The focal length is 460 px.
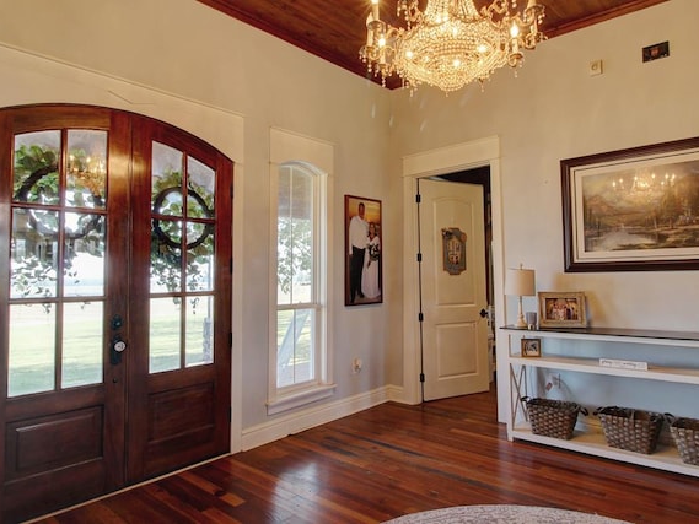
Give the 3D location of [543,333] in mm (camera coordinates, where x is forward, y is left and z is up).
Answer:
(3662, -1547, -567)

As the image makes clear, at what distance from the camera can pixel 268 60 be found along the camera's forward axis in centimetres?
395

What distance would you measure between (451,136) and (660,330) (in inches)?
100

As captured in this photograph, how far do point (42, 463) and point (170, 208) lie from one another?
172 centimetres

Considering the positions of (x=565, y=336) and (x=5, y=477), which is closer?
(x=5, y=477)

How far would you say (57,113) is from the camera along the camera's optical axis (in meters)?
2.74

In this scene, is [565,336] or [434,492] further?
[565,336]

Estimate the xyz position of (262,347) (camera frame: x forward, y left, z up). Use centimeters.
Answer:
(380, 72, -71)

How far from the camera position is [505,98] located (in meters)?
4.30

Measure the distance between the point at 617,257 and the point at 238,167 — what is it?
3.10 metres

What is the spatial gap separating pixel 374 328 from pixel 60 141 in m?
3.26

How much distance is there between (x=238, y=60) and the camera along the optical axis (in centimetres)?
373

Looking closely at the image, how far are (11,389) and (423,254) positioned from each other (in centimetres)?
375

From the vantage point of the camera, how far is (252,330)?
3.74 metres

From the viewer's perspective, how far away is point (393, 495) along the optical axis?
2.86 metres

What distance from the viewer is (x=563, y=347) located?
3890 millimetres

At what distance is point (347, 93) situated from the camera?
15.5 feet

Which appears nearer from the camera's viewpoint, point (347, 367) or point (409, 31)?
point (409, 31)

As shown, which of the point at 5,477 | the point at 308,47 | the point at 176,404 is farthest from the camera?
the point at 308,47

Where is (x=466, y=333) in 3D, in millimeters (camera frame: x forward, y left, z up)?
(5279, -1341, -818)

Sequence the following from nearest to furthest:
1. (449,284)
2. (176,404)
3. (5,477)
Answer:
(5,477)
(176,404)
(449,284)

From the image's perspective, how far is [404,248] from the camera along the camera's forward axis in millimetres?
5058

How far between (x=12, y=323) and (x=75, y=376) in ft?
1.52
